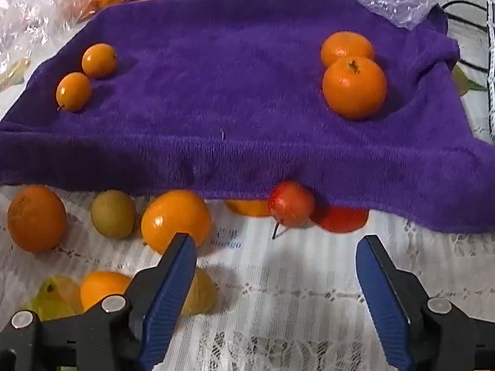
**Question:** What gripper opening do I need for the small red fruit located at x=291, y=202 in metres?
**Answer:** 0.022 m, roughly.

**Question:** What's the camera's distance to the big orange located at x=176, y=211 in metres?
**Answer:** About 0.149 m from the camera.

**Question:** If I'm looking through this camera, how far away is the orange fruit located at x=36, y=221 in metres?
**Answer:** Around 0.148 m.

**Question:** What's the depth of the small red fruit located at x=291, y=202 in this frame in metres?
**Answer:** 0.160 m from the camera.

